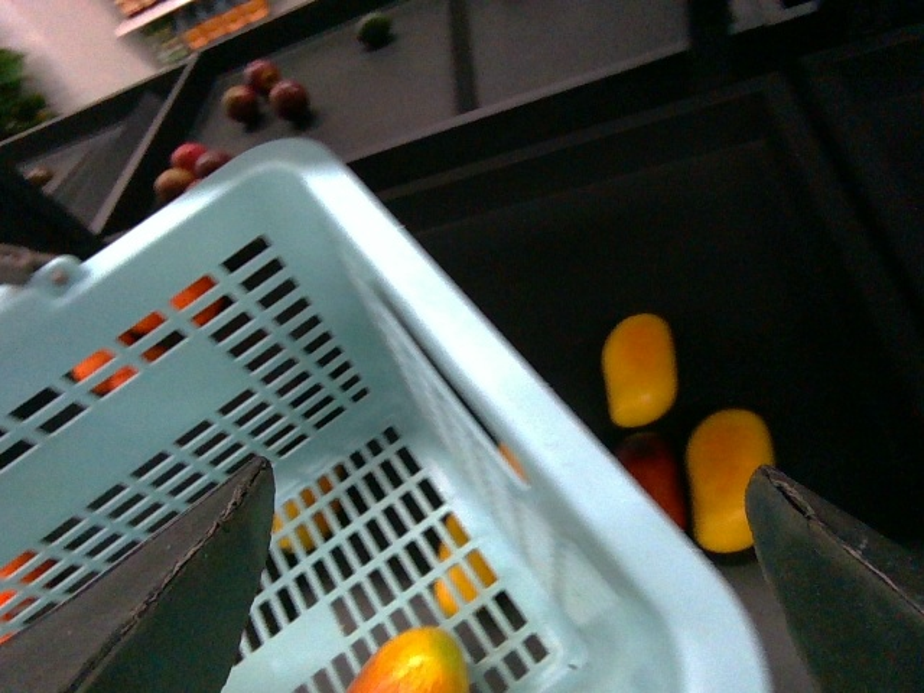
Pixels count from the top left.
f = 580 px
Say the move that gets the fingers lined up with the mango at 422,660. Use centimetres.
2.9 cm to the left and 22.3 cm down
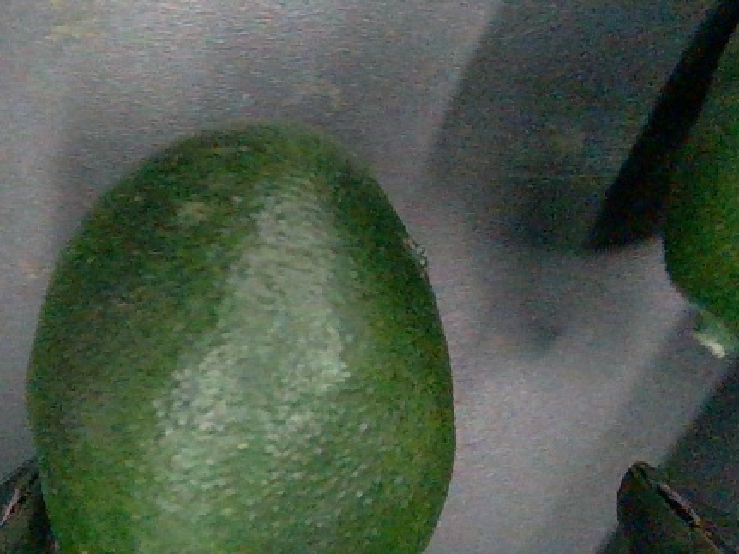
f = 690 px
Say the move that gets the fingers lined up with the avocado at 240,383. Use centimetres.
1.2 cm to the left and 2.9 cm up
